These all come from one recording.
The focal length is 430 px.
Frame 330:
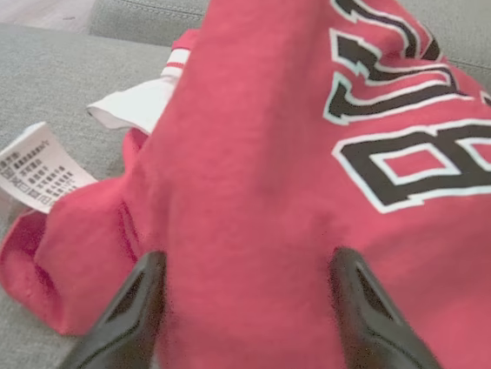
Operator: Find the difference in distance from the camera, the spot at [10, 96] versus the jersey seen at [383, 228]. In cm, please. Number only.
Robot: 10.4
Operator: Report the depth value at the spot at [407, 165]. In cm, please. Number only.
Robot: 12.1
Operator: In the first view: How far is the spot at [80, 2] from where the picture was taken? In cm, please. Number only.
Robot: 139.6
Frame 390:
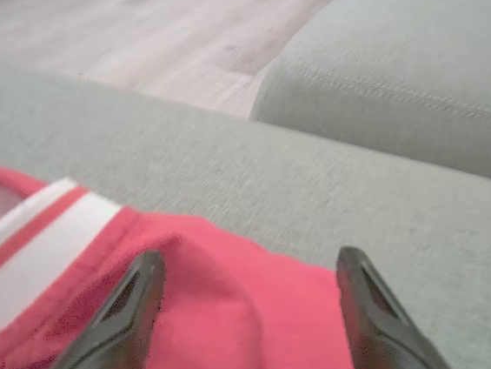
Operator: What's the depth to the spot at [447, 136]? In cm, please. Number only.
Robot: 41.9
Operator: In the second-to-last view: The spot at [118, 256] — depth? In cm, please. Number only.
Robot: 11.7
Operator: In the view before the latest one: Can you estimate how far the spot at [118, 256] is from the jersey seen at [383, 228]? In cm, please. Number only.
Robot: 7.2
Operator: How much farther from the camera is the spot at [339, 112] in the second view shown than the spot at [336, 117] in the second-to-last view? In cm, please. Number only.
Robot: 32.7
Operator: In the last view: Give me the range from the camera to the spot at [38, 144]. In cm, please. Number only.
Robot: 27.1
